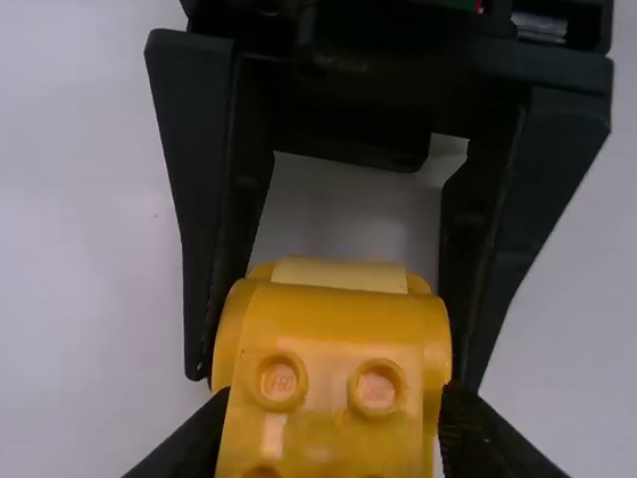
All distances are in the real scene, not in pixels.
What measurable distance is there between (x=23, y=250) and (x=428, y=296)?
0.131m

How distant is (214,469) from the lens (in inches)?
2.87

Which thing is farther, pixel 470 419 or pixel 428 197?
pixel 428 197

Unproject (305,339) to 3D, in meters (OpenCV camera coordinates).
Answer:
(-0.002, 0.019, 0.084)

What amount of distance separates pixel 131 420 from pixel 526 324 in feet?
0.390

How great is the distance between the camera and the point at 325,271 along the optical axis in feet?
0.340

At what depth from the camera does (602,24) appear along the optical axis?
9.8 centimetres

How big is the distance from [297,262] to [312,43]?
0.161 ft

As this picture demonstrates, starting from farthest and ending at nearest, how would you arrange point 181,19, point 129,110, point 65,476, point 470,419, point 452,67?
point 181,19 → point 129,110 → point 65,476 → point 452,67 → point 470,419

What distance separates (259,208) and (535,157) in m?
0.073

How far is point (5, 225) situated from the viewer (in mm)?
153

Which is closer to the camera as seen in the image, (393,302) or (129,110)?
(393,302)

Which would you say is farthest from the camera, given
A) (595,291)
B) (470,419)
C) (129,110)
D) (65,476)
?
(129,110)

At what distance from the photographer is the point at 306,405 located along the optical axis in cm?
7.9

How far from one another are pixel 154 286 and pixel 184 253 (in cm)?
4.1

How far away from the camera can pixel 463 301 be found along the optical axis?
0.348 ft

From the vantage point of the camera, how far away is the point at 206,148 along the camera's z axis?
0.329 ft

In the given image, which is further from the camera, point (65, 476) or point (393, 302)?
point (65, 476)

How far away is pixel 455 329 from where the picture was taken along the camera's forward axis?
10.7cm

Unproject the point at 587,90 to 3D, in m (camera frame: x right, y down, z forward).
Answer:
(0.056, -0.031, 0.090)

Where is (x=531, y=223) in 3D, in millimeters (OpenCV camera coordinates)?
(48, -3, 96)

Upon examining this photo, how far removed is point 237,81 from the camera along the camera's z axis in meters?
0.097

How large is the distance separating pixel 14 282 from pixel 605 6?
18.0cm
